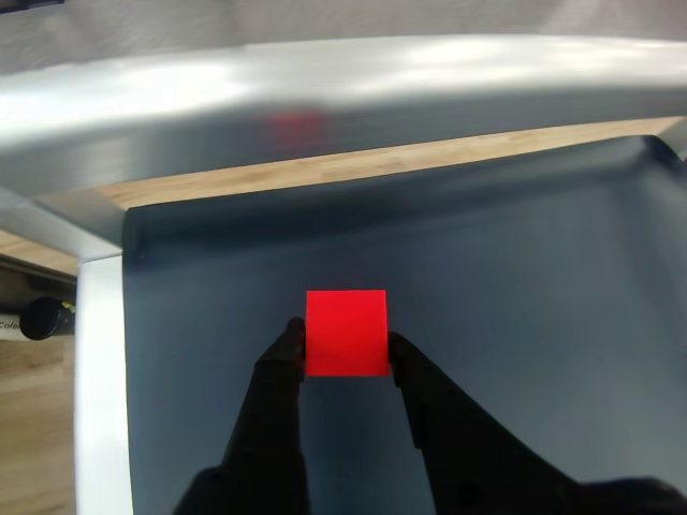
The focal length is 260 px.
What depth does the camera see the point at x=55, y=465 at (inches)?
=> 28.3
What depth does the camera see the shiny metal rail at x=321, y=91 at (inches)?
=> 3.5
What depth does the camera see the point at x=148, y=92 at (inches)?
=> 3.1
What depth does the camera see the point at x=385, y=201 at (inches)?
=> 7.2
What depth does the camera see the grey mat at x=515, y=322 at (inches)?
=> 6.6
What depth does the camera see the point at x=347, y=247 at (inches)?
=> 6.7
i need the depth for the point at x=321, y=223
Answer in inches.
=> 6.8
